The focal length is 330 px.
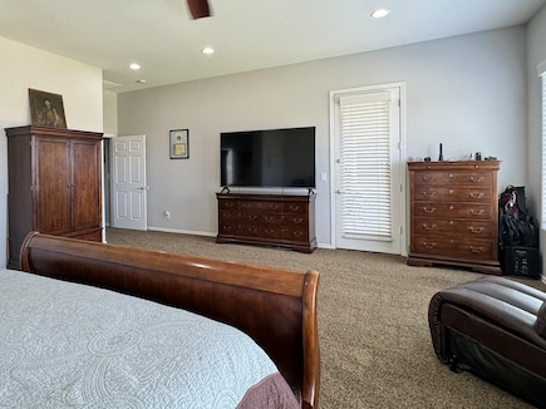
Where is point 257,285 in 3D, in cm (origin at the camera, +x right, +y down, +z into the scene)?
(-7, 31, 135)

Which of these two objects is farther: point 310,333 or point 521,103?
point 521,103

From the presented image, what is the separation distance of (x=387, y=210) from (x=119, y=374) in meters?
4.43

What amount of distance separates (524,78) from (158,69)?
15.8 ft

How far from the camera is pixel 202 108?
566cm

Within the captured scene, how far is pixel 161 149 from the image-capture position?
239 inches

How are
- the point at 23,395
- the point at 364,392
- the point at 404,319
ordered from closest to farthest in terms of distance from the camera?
the point at 23,395 → the point at 364,392 → the point at 404,319

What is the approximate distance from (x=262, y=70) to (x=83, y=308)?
4.79 m

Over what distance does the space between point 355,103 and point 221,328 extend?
14.2 ft

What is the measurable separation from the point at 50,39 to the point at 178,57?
1.61 m

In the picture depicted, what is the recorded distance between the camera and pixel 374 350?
2.41 metres

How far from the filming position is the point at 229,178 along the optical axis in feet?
17.8

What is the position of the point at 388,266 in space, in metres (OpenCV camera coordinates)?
(1.34, 0.72, 4.31)

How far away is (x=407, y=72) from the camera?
453 cm

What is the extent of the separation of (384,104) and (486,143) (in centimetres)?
126

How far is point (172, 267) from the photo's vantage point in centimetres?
150

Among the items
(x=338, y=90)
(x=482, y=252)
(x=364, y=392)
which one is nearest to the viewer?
(x=364, y=392)

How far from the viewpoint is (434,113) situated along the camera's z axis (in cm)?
449

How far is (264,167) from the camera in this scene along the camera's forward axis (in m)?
5.21

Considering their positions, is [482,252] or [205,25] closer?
[205,25]

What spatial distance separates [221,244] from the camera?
209 inches

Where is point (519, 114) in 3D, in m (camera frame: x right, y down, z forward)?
(2.83, -1.08, 4.22)

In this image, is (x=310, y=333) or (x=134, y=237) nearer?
(x=310, y=333)
